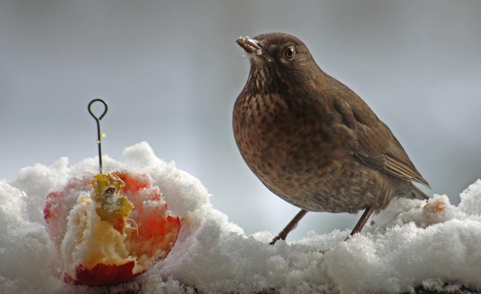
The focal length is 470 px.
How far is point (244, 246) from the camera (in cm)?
27.4
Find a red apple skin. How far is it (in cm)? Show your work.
Pixel: (146, 228)
Edge pixels: (47, 229), (178, 230)
Span in pixels = sqrt((178 - 47)^2 + (230 - 229)^2) = 131 px
Actual span ≈ 7.0 cm
Distance = focal length * actual span / span in pixels = 470 * 7.0 / 131 = 25.1 cm
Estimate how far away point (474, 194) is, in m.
0.331
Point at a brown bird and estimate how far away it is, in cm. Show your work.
Pixel: (316, 136)
Edge pixels: (236, 41), (384, 208)
Span in pixels = sqrt((384 - 236)^2 + (208 - 41)^2) = 223 px
Actual span ≈ 15.2 cm
Distance = focal length * actual span / span in pixels = 470 * 15.2 / 223 = 32.0 cm
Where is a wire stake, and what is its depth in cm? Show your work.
Pixel: (98, 127)
Edge pixels: (97, 99), (101, 173)
Span in pixels = sqrt((101 - 97)^2 + (173 - 99)^2) = 74 px
Actual span ≈ 4.2 cm
Distance = focal length * actual span / span in pixels = 470 * 4.2 / 74 = 26.7 cm
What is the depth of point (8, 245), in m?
0.244
